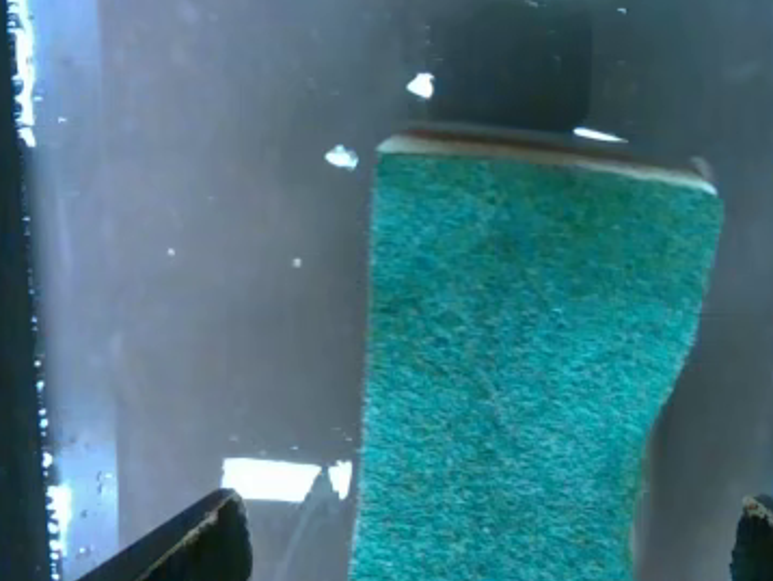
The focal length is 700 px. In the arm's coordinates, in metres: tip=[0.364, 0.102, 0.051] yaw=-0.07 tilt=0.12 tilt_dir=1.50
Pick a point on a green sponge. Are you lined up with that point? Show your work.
Green sponge: at (545, 247)
Going straight down, the gripper lands at: (488, 434)
Offset right in the image: about 0.009 m
Offset up in the image: about 0.033 m
Image right, in the arm's axes = (cos(yaw), sin(yaw)) = (cos(-0.07), sin(-0.07)) = (0.998, -0.070)
Image up, in the arm's axes = (-sin(yaw), cos(yaw)) = (0.070, 0.998)
Move = offset right * image right + offset up * image up = 0.009 * (0.998, -0.070) + 0.033 * (0.070, 0.998) = (0.011, 0.032) m
New position = tip + move = (0.364, 0.102) + (0.011, 0.032) = (0.375, 0.134) m
Length of the move = sqrt(0.011^2 + 0.032^2) = 0.034 m
Lined up (within 0.02 m)? 0.034 >= 0.02, so no
